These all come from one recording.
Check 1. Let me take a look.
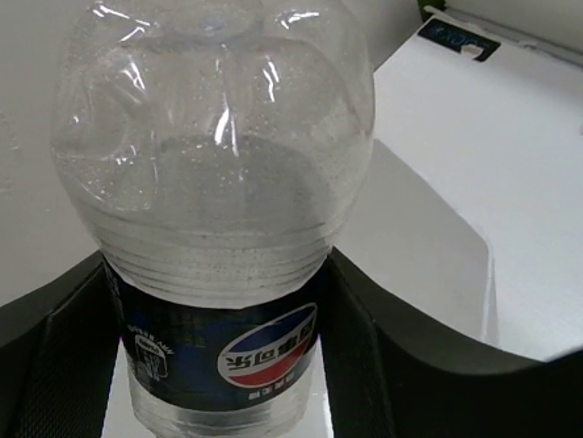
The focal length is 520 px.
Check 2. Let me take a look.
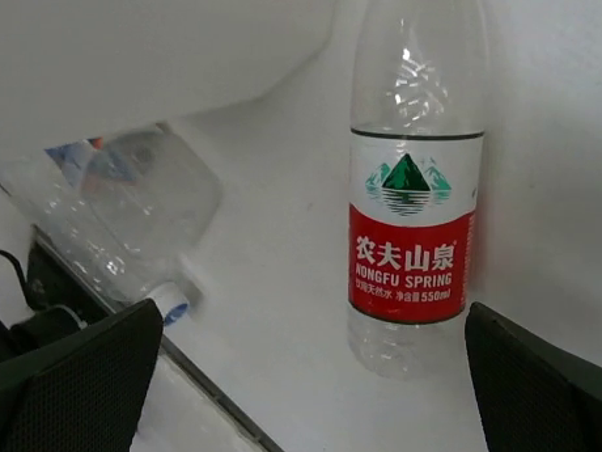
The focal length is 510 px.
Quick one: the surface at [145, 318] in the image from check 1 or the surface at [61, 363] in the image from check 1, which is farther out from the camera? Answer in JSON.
{"value": "surface at [145, 318] in the image from check 1"}
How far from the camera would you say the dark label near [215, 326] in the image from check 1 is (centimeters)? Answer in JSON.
{"value_cm": 11.2}
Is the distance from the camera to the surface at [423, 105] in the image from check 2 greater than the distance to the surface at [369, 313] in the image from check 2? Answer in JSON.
{"value": false}
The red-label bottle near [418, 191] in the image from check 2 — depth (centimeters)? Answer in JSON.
{"value_cm": 22.7}
